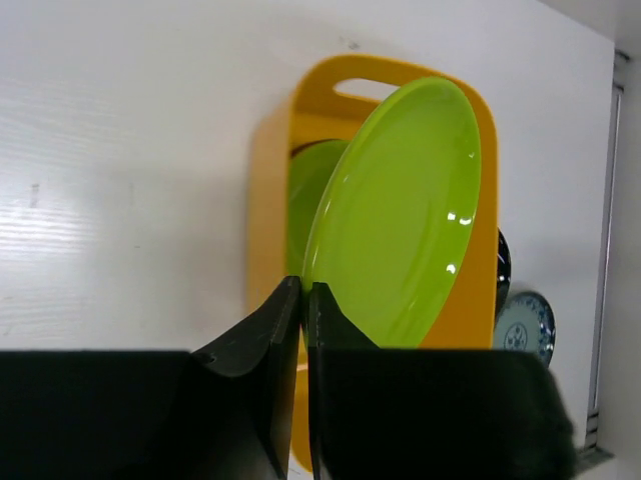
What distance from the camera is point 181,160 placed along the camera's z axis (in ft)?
1.080

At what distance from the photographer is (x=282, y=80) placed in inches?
14.54

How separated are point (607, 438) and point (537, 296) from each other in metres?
0.404

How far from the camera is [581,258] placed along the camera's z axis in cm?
64.1

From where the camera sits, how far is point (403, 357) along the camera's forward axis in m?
0.034

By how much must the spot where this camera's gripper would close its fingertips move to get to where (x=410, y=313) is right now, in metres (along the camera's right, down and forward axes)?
(0.058, 0.024, 0.077)

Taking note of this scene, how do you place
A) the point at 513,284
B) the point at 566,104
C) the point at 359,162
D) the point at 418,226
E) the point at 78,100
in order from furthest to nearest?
the point at 566,104 > the point at 513,284 > the point at 78,100 > the point at 418,226 > the point at 359,162

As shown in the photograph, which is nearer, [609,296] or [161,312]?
[161,312]

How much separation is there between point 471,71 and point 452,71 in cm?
3.5

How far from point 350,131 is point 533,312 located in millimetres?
396

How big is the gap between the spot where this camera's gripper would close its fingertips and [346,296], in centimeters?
3.8

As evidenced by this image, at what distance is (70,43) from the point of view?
0.286 m

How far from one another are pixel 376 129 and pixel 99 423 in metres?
0.139

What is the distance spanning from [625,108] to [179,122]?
2.608ft

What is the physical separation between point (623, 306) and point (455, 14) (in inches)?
23.88

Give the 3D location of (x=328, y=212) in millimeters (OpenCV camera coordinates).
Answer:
(3, -11, 137)

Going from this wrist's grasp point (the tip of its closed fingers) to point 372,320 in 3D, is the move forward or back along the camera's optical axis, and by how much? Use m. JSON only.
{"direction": "forward", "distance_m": 0.053}

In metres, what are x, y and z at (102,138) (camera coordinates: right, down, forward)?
(-0.167, -0.081, 0.300)

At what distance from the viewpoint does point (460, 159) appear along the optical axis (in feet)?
0.704

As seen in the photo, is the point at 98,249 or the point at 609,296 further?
the point at 609,296

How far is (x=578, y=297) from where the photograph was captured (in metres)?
0.644

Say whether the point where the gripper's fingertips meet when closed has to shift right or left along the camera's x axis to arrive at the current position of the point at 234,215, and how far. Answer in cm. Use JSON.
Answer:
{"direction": "left", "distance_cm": 7.1}

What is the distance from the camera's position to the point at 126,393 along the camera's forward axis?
0.032 meters

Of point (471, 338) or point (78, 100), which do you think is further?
point (471, 338)

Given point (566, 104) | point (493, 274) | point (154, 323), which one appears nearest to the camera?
point (154, 323)

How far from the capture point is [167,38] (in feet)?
1.043

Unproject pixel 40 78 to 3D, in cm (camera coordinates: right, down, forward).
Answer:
(-20.1, -11.9, 27.9)
